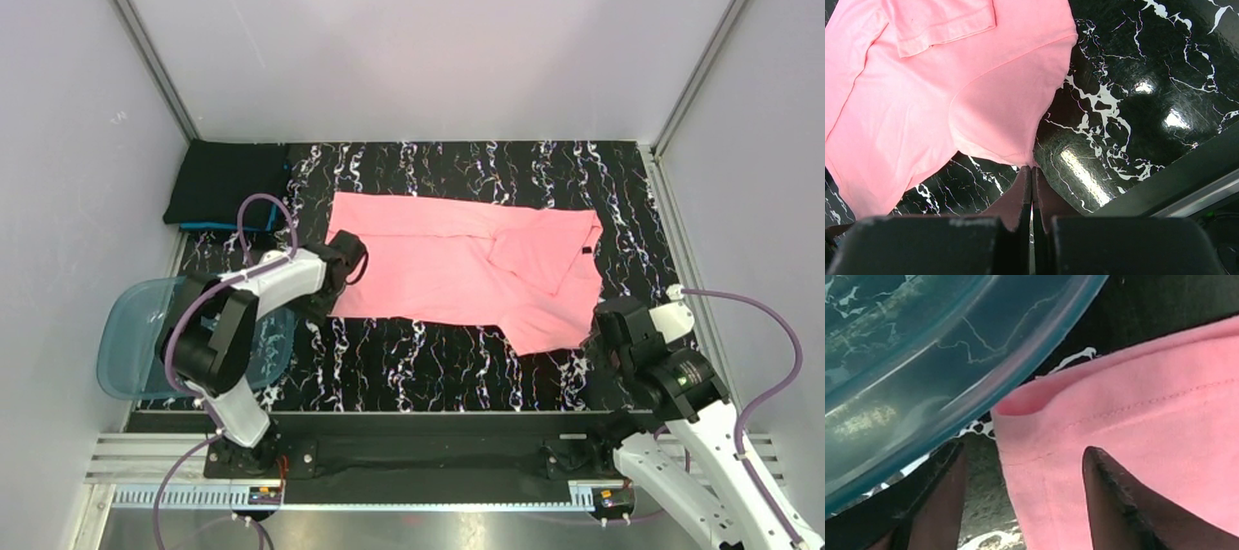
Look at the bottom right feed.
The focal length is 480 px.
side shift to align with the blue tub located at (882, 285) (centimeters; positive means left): 4.3
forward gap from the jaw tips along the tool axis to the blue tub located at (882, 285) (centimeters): 3.8
